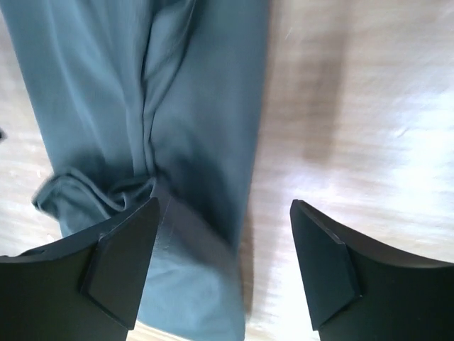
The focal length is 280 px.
<question>Test item: indicate whether the grey cloth near 144,88 is located left or right of the gripper.</question>
<answer>Easy: left.</answer>
<question>Would moving the gripper 0.17 m in its pointing direction leave it still before the grey cloth near 144,88? (yes/no)</question>
<answer>no</answer>
